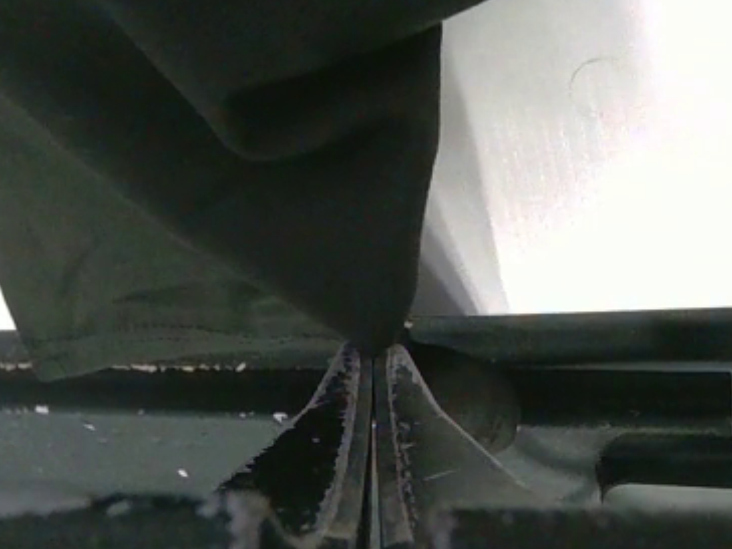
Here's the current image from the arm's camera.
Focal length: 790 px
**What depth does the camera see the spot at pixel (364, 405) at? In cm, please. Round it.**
11 centimeters

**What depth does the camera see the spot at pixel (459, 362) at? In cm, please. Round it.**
21 centimeters

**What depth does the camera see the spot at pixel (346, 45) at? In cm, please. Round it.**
15 centimeters

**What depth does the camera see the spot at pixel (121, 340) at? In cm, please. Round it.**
25 centimeters

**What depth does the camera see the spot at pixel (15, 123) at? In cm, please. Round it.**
20 centimeters

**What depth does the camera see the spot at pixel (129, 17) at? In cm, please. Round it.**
16 centimeters

